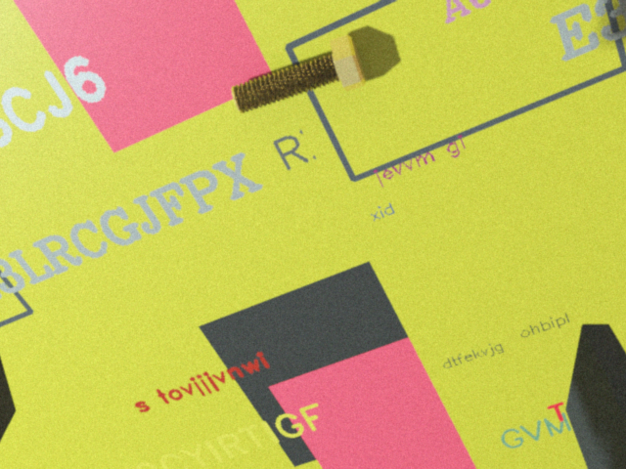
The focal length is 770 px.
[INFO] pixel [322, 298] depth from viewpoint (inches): 14.5
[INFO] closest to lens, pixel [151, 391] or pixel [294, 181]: pixel [294, 181]
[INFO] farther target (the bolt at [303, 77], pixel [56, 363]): pixel [56, 363]
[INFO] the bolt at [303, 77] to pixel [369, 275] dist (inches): 4.2
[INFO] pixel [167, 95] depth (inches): 12.5
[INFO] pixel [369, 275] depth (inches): 14.2
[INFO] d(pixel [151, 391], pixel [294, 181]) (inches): 5.7
